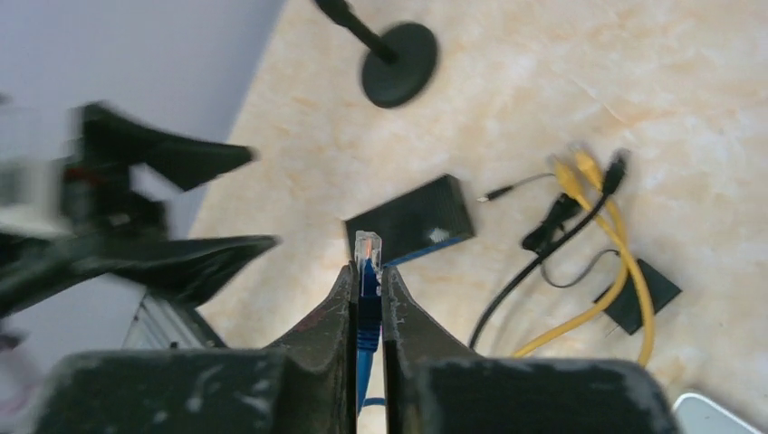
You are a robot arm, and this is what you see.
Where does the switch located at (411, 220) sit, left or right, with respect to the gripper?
right
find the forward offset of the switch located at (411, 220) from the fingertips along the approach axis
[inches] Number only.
7.2
